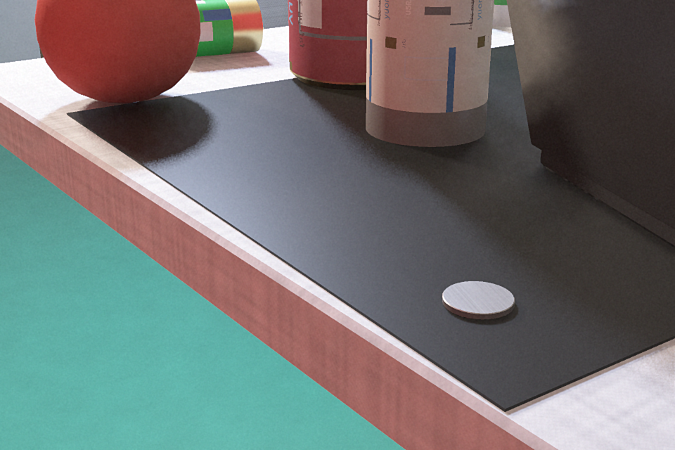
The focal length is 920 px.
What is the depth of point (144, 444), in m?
1.466
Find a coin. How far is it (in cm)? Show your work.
Pixel: (478, 300)
Opposite edges: (442, 300), (514, 300)
Apparent span = 514 - 442 = 72 px
Physical span ≈ 2.0 cm
Depth = focal length × physical span / apparent span = 920 × 2.0 / 72 = 25.6 cm
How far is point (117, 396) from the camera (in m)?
1.594
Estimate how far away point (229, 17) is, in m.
0.548
